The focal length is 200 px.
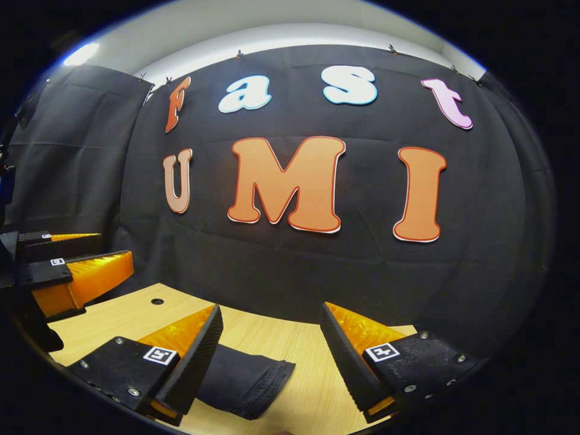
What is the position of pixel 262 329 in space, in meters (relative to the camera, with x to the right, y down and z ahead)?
(-0.081, 0.426, 0.546)

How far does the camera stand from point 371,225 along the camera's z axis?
52.5 centimetres

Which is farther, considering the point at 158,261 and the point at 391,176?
the point at 158,261

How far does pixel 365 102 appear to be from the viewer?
1.671ft

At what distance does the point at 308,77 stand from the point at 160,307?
1146 millimetres

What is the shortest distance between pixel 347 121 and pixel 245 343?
836 millimetres

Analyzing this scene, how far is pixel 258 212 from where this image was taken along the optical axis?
0.612 meters

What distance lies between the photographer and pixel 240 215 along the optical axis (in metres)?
0.630

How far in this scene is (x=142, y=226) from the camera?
78.5cm

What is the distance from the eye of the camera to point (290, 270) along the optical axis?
23.59 inches

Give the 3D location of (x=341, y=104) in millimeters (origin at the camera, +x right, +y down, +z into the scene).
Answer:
(183, -426, 532)

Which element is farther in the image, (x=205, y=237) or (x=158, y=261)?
(x=158, y=261)

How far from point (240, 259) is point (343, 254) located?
346 mm

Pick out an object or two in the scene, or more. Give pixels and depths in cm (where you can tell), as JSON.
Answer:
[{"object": "jeans", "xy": [247, 380]}, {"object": "table", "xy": [301, 344], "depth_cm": 47.7}]

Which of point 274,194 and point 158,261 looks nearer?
point 274,194

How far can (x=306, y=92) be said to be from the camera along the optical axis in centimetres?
55.9

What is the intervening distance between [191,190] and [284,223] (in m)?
0.417

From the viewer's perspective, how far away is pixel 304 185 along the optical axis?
564 mm
